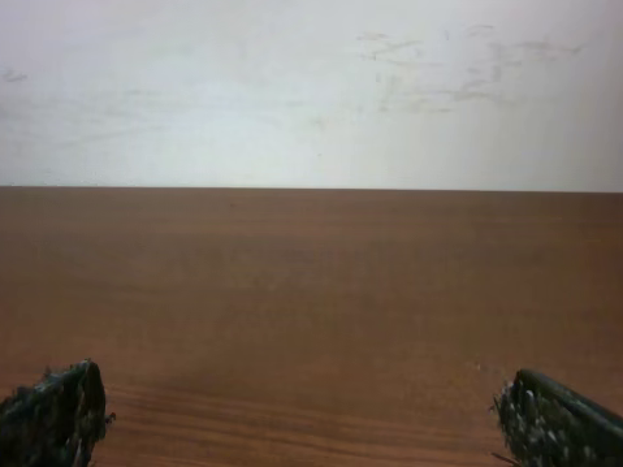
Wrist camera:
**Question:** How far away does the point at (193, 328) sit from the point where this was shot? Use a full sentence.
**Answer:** Measured from the camera, the point at (193, 328) is 374 mm away.

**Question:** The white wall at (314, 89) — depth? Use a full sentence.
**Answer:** The range from the camera to the white wall at (314, 89) is 572 mm.

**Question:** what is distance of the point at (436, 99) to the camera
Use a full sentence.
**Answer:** The point at (436, 99) lies at roughly 558 mm from the camera.

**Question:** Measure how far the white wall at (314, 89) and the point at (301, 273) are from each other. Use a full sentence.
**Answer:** From the white wall at (314, 89) to the point at (301, 273) it is 272 mm.

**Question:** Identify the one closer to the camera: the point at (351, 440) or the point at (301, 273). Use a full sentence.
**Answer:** Looking at the point at (351, 440) and the point at (301, 273), what sits nearer the lens is the point at (351, 440).

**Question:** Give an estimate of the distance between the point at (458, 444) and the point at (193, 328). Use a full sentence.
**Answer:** A straight line from the point at (458, 444) to the point at (193, 328) would be 231 mm long.

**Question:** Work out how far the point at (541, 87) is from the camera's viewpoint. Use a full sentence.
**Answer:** The point at (541, 87) appears at a camera distance of 532 mm.

